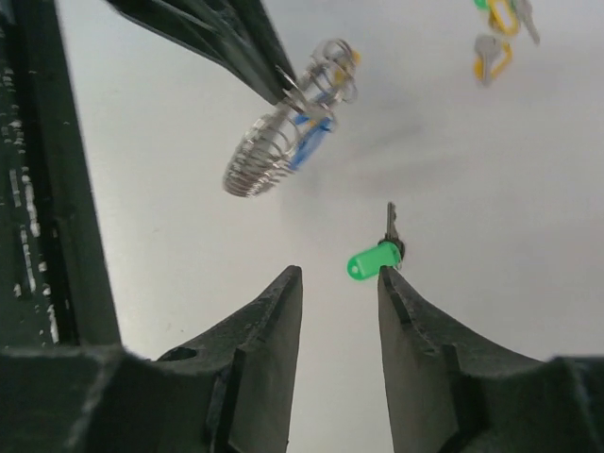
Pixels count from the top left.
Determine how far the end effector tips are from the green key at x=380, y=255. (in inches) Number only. 8.0
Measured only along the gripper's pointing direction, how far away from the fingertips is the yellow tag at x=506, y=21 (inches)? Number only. 13.4
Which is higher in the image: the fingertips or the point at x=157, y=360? the fingertips
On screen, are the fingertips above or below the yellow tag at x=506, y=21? below
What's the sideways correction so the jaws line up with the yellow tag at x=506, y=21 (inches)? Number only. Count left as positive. -6.7
